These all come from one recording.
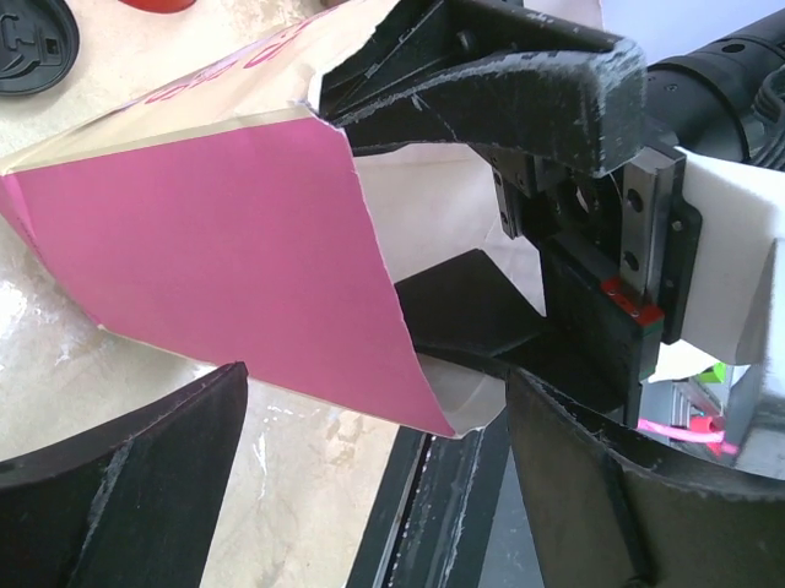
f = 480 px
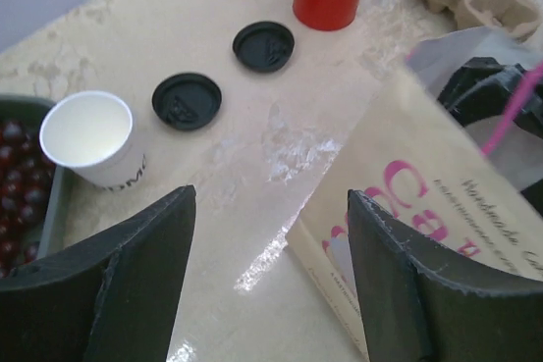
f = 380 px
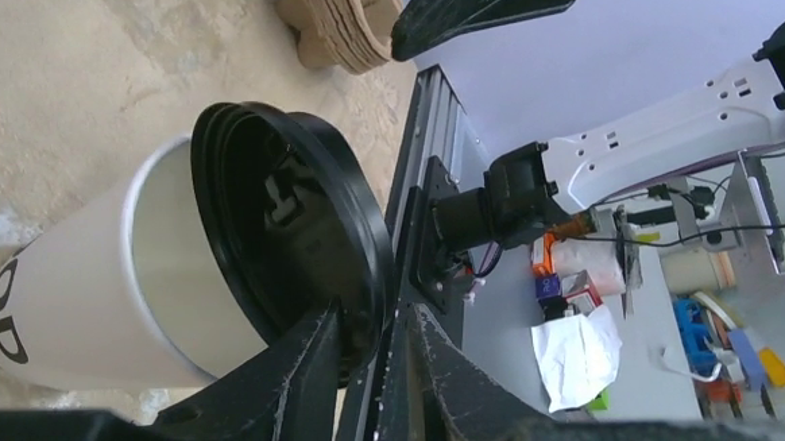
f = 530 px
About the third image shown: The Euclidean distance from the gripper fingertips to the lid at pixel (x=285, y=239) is 0.04 m.
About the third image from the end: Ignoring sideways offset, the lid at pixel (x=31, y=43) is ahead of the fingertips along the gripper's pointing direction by 0.25 m.
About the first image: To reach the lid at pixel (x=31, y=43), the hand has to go left.
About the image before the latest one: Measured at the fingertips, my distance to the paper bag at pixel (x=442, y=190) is 0.09 m.
